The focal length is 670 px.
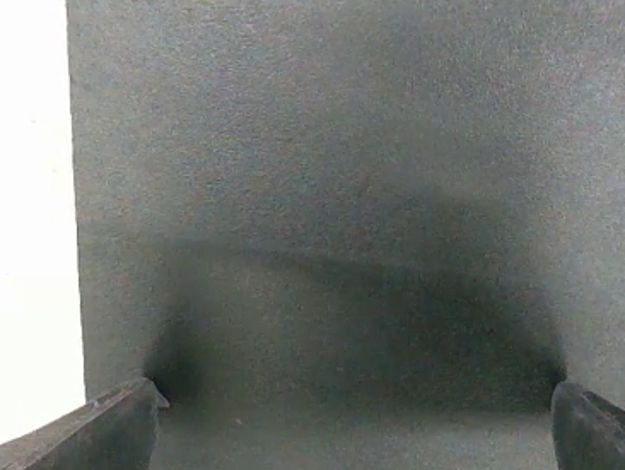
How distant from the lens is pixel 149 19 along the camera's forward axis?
13.0cm

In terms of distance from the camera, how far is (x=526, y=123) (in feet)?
0.42

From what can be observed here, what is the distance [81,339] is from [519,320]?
3.80 inches

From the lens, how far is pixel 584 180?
130 mm

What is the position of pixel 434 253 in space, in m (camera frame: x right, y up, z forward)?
(0.025, -0.004, 0.138)

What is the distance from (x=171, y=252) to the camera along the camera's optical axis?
0.471ft

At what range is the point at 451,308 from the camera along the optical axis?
142mm

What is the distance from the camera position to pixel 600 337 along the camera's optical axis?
140 millimetres

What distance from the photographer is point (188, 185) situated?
0.14 m

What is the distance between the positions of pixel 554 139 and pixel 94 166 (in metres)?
0.09

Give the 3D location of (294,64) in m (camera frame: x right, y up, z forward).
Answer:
(-0.003, 0.031, 0.130)

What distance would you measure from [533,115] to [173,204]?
73 mm

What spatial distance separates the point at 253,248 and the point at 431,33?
5.5 cm

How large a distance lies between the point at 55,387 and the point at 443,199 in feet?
0.32

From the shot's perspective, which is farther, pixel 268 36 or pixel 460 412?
pixel 460 412

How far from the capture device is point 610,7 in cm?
12.1

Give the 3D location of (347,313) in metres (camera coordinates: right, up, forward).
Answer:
(0.008, -0.017, 0.144)

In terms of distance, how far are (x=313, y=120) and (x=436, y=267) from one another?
3.9 cm

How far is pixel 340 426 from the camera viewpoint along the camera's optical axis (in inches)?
6.01

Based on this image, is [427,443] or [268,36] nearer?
[268,36]
